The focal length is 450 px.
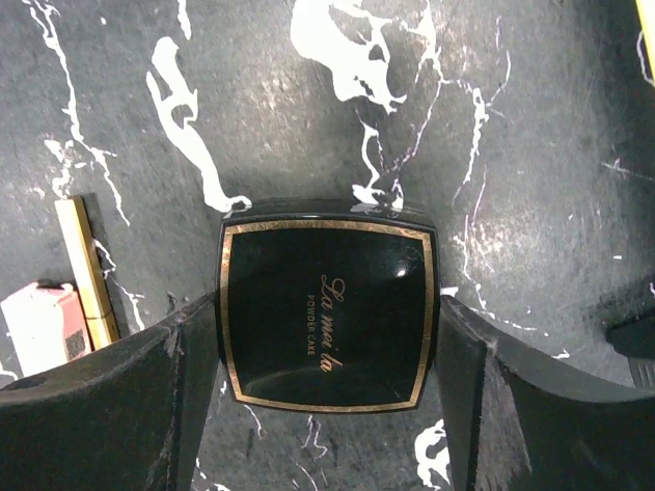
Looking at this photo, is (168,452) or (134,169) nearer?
(168,452)

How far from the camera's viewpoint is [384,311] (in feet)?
0.437

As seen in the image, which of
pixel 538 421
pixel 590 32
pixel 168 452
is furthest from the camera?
pixel 590 32

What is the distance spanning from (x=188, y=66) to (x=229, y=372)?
0.093 m

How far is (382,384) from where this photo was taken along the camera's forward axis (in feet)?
0.453

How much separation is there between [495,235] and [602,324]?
0.051 meters

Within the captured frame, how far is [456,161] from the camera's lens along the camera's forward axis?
137 mm

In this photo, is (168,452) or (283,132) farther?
(283,132)

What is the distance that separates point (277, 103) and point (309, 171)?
0.88 inches

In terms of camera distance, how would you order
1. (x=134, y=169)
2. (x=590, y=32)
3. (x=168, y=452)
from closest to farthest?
(x=168, y=452) < (x=590, y=32) < (x=134, y=169)

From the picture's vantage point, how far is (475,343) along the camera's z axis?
0.100 metres

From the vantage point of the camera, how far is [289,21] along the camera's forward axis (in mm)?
129

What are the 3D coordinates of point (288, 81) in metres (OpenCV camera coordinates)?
(-0.011, -0.048, 0.133)

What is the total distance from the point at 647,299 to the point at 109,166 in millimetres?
182

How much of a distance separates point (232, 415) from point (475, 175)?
12.2 cm

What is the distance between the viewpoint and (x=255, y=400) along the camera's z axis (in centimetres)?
14.2

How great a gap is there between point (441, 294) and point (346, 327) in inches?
1.31

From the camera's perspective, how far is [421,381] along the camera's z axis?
0.138m

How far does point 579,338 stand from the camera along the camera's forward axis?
152 mm

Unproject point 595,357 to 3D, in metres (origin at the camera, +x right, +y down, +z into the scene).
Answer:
(0.095, 0.040, 0.153)

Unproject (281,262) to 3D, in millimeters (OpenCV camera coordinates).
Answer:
(-13, 5, 132)

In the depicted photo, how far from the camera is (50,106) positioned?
5.51 inches
